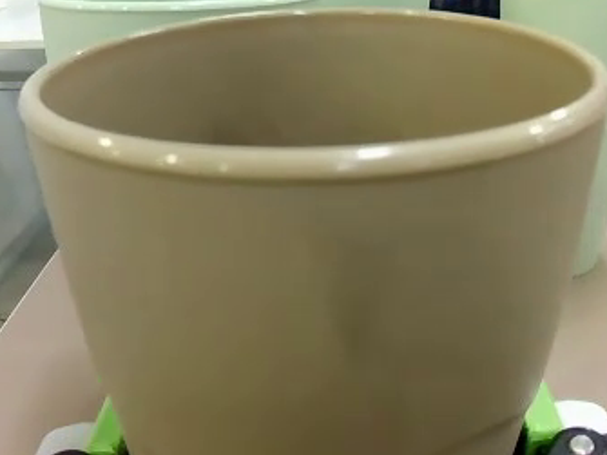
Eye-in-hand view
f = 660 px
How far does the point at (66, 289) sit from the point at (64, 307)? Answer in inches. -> roughly 0.7 inches
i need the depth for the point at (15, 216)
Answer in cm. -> Roughly 210.8 centimeters.
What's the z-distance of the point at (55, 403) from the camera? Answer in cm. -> Looks like 25.0 centimeters.
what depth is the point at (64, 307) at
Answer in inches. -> 12.3 inches.
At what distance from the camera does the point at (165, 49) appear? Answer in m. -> I'd say 0.105 meters.
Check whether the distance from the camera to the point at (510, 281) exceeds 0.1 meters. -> No.
